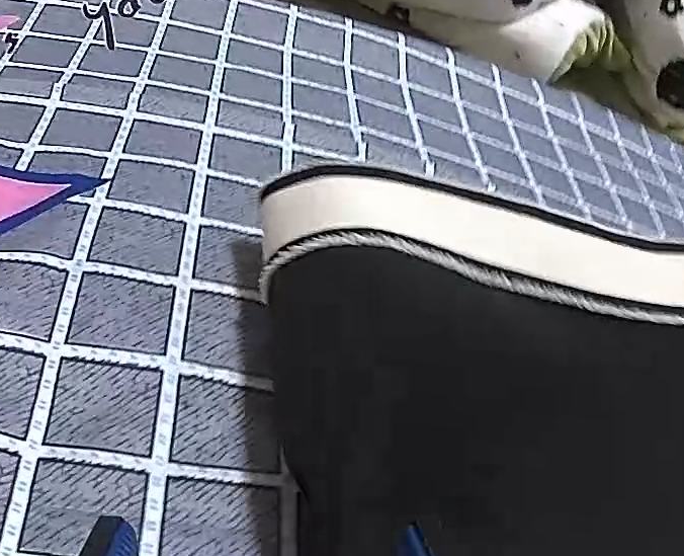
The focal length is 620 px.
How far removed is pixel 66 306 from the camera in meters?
0.211

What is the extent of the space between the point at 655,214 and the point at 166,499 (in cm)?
42.4

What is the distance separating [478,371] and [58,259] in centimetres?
16.1

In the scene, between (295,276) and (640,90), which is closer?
(295,276)

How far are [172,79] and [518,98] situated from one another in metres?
0.273

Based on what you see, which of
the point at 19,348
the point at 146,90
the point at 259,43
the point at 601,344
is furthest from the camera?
the point at 259,43

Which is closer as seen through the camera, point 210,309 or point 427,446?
point 427,446

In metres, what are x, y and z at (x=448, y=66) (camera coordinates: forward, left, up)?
(0.456, -0.084, 0.164)

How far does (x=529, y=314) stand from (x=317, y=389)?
0.085 m

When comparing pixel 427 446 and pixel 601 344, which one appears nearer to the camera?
pixel 427 446

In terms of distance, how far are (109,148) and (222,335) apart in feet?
0.398

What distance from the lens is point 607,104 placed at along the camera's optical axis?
590mm

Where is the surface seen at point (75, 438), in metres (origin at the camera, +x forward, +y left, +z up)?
(0.180, 0.084, -0.050)

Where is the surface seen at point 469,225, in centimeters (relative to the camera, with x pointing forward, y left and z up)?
(23.3, -4.9, 2.1)

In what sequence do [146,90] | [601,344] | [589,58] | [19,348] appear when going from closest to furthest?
1. [19,348]
2. [601,344]
3. [146,90]
4. [589,58]

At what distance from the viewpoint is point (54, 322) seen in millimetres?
205

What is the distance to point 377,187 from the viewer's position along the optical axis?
234 millimetres

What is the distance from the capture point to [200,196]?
27.5 cm

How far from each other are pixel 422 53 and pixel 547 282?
283 mm

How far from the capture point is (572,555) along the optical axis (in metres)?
0.166

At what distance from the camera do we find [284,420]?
0.182 metres

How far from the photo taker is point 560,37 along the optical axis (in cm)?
49.3

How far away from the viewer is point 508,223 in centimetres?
23.8
